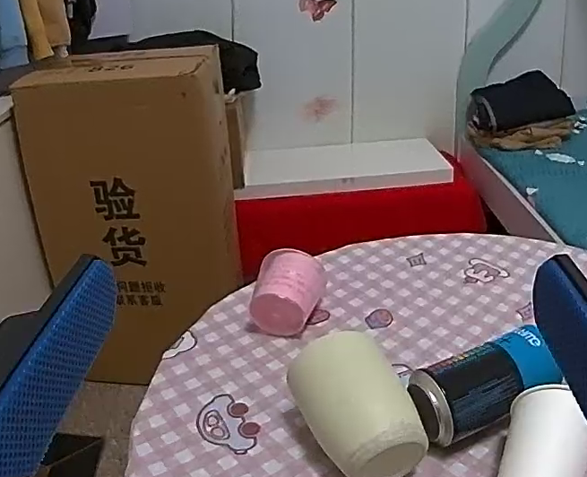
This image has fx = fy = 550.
Operator: Estimate the distance from the camera to the surface at 123,450. [feet]
Robot: 4.0 feet
Operator: Report the point-to-point distance between the surface at 150,236 and the surface at 11,399. [feet]
Robot: 3.8 feet
Operator: What's the range from the camera to the surface at 510,86, in feet?
Robot: 5.3 feet
Operator: Please compute the straight-line distance between the surface at 226,89 and the surface at 20,412. [feet]
Robot: 4.9 feet
Operator: Checking: how far is the surface at 150,236 from my camera right now, in feet?
Robot: 3.9 feet
